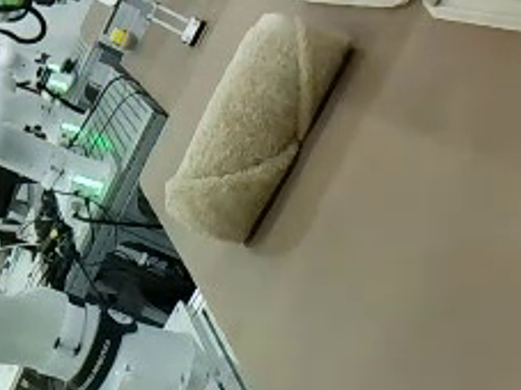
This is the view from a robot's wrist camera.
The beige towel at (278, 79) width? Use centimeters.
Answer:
roughly 8.7 cm
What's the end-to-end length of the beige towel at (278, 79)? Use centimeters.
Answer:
20.2 cm end to end.
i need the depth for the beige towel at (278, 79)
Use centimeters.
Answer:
That's 69.6 cm.
